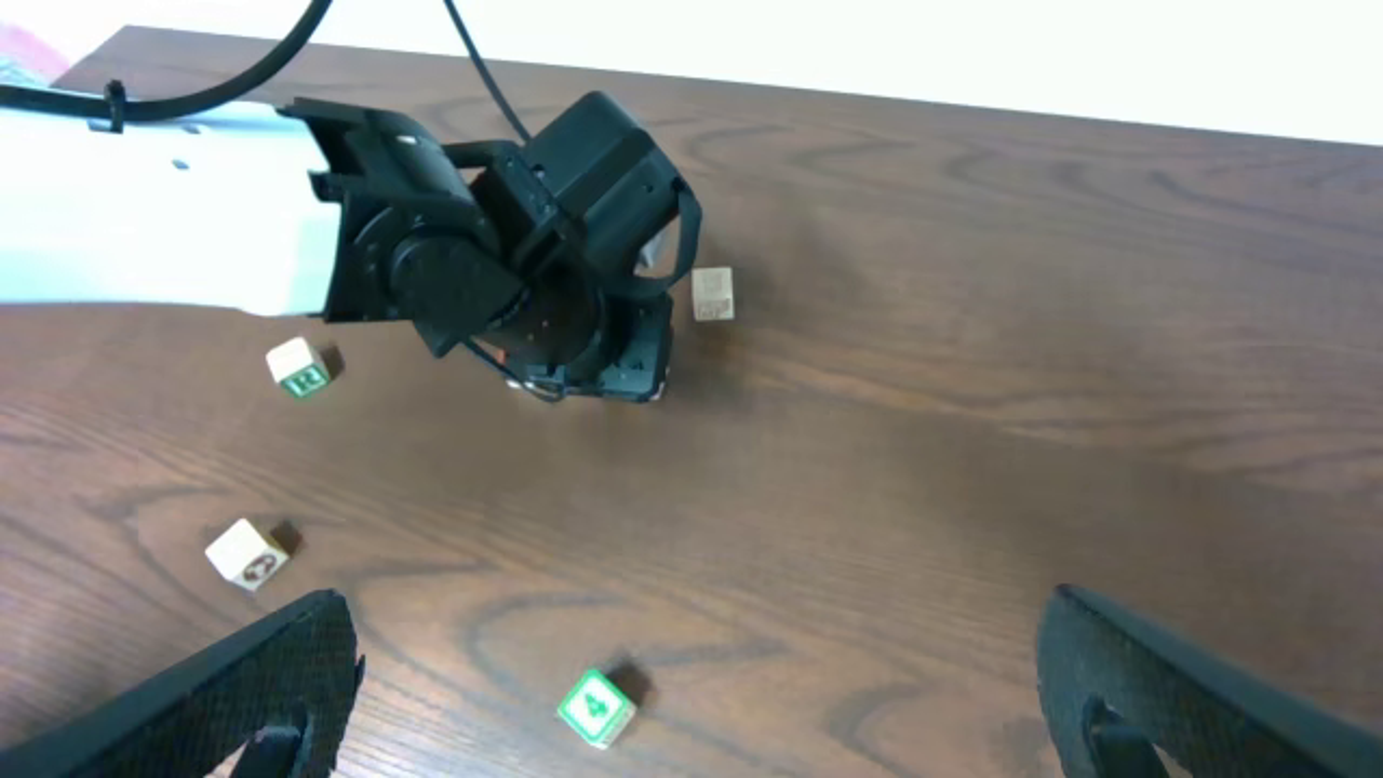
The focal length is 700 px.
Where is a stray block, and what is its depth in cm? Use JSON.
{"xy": [294, 359], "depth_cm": 53.3}
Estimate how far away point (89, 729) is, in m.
0.06
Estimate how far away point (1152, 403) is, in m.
0.48
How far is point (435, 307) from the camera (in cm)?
27.9
